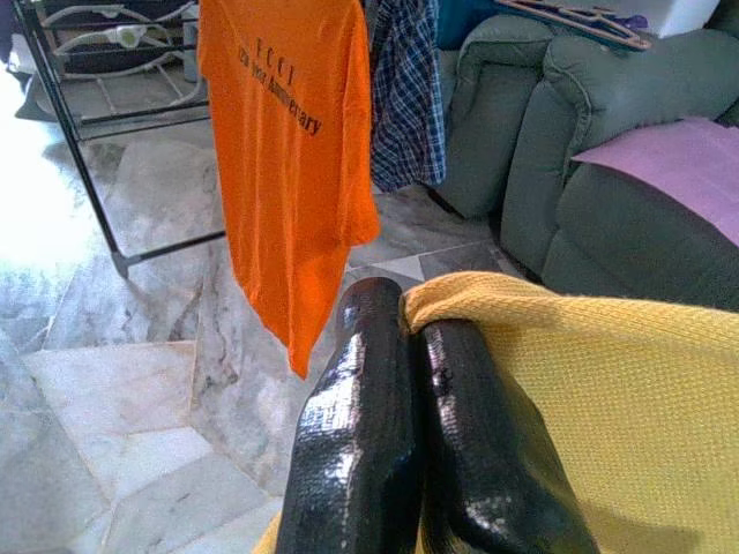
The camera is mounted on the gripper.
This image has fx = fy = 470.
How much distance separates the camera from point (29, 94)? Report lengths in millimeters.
Somewhere near 1461 millimeters.
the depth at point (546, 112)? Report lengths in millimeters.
Roughly 1043 millimeters.
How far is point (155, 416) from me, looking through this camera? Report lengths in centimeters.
Somewhere near 87.3 centimeters.
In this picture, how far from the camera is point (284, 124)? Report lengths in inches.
Approximately 25.0 inches.
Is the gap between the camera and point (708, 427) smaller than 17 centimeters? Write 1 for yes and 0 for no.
1
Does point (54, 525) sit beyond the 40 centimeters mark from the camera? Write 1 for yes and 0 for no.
1
